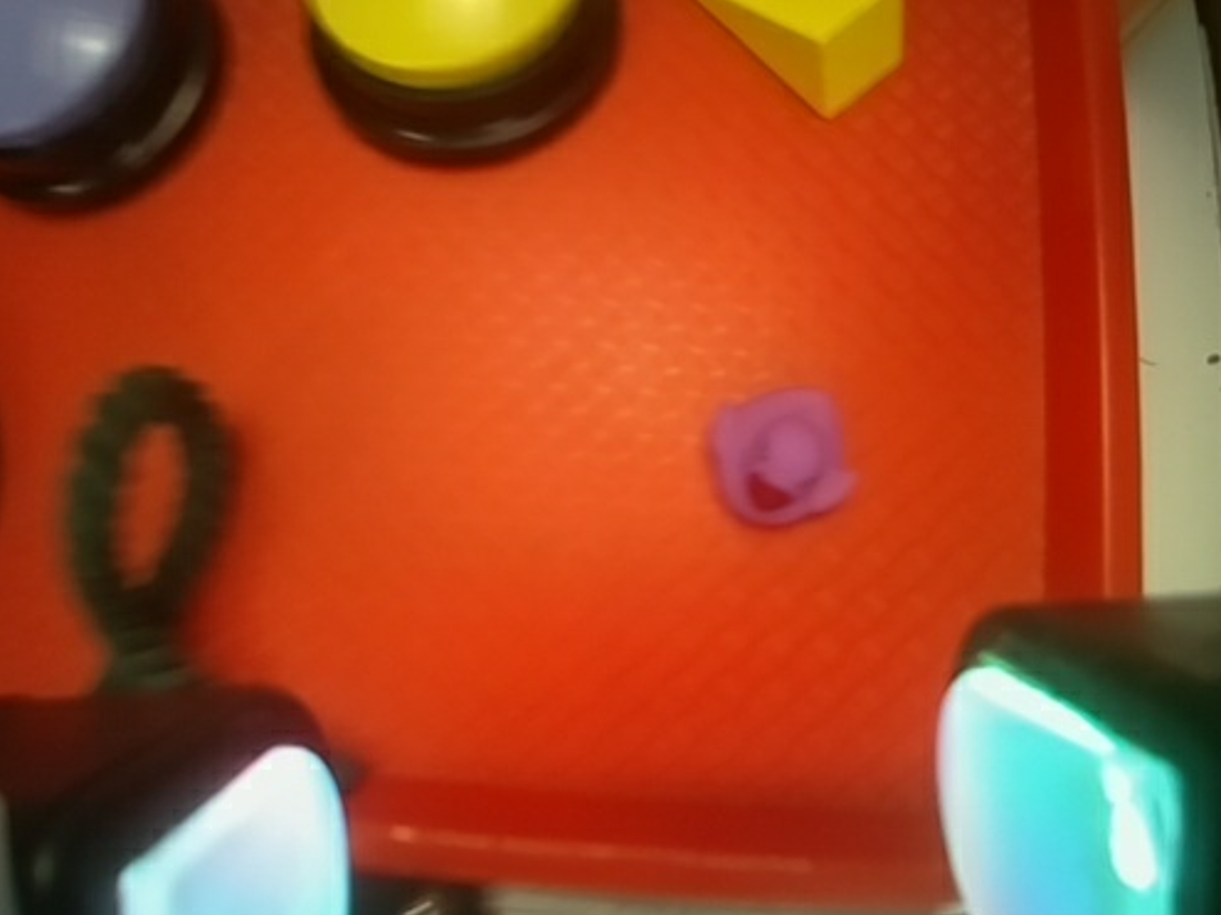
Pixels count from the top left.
Operator: What is the 3D position of the purple duck relative to the camera, given as x, y, z in centimetres with axes x right, y down, z forward?
Robot: (3.9, 0.4, 23.0)
